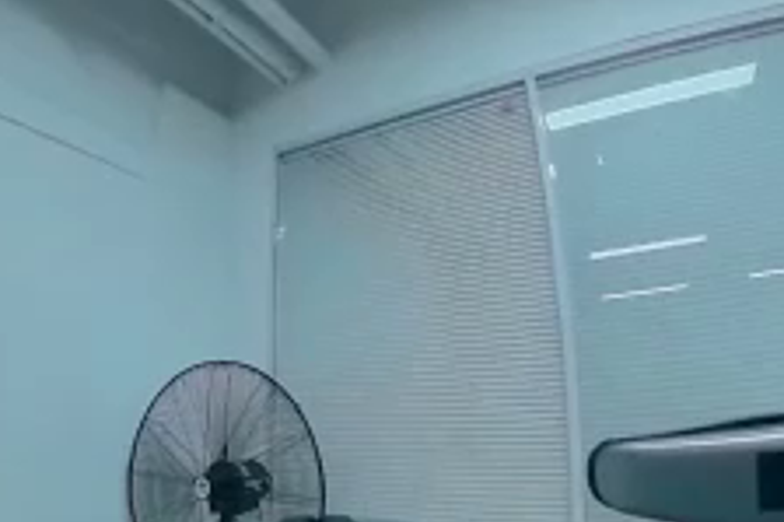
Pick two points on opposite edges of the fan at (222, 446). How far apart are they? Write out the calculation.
True size ≈ 58.7 cm
Edges: (132, 462), (308, 432)
Size in pixels = √((308 − 132)² + (462 − 432)²) = 179 px
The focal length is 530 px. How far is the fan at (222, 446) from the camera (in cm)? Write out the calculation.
Distance = focal length × true size / size in pixels = 530 × 58.7 / 179 = 173.8 cm
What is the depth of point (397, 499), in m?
1.74
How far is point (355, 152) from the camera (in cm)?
217.3
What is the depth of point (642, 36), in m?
1.58
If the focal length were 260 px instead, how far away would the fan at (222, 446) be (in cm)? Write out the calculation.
Distance = focal length × true size / size in pixels = 260 × 58.7 / 179 = 85.3 cm
